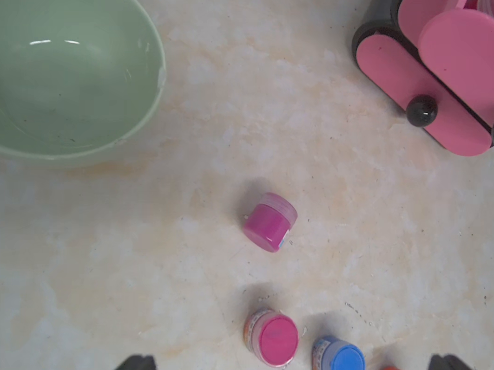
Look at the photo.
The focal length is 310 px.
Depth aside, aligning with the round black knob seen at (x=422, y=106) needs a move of 14 cm to the right and 1 cm up.
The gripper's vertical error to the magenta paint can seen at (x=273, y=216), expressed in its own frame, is 4 cm down.
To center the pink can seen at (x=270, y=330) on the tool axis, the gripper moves 1 cm to the left and 10 cm down.
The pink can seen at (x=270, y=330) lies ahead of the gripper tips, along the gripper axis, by 9 cm.
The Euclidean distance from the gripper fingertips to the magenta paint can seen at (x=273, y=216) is 15 cm.
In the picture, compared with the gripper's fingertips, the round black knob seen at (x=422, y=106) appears higher.
